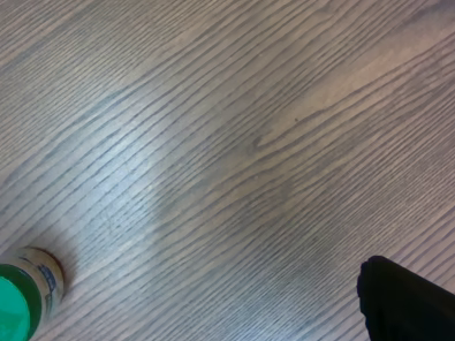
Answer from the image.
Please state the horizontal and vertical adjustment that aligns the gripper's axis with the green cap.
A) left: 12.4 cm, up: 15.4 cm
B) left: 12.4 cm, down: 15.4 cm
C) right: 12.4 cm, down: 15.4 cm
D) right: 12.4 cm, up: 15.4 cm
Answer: B)
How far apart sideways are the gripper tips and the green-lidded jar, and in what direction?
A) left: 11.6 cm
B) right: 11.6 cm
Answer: A)
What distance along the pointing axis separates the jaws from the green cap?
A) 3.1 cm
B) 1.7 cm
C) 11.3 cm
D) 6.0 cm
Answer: C)
